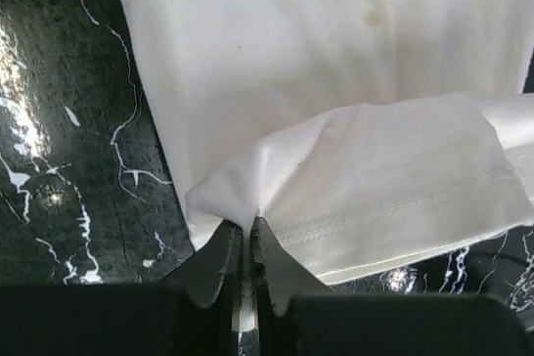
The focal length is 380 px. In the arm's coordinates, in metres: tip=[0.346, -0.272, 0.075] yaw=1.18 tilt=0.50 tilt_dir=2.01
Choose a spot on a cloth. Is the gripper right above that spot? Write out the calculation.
Cloth: pixel (333, 78)
Spot straight below the gripper: (211, 159)
Offset right in the image ≈ 0.063 m
Offset up in the image ≈ 0.038 m
Image right, in the arm's axes = (cos(yaw), sin(yaw)) = (cos(1.18), sin(1.18)) = (0.381, 0.925)
Image up, in the arm's axes = (-sin(yaw), cos(yaw)) = (-0.925, 0.381)
Move = offset right * image right + offset up * image up = 0.063 * (0.381, 0.925) + 0.038 * (-0.925, 0.381) = (-0.011, 0.073) m
Goal = tip + move = (0.346, -0.272) + (-0.011, 0.073) = (0.335, -0.199) m
Distance to move = sqrt((-0.011)^2 + 0.073^2) = 0.074 m
Lined up (within 0.02 m)? 0.074 >= 0.02, so no
